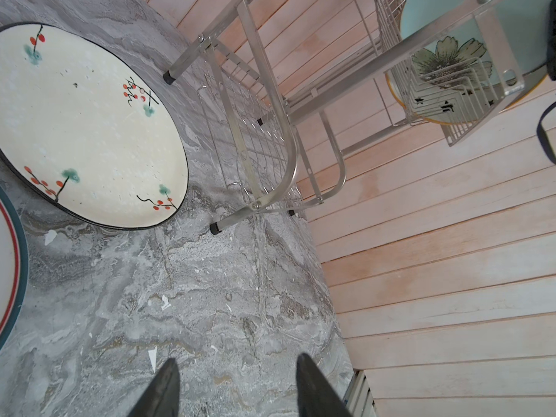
The distance between the camera and pixel (223, 216) comes out to 39.2 cm.
The distance between the camera and pixel (293, 262) comes out to 56.0 cm.
The distance between the camera and pixel (477, 12) comes out to 24.1 cm.
The distance between the camera and pixel (268, 347) comes out to 38.0 cm.
The distance between the camera and pixel (533, 103) comes out to 63.8 cm.
The distance between the camera and pixel (233, 240) comes out to 39.4 cm.
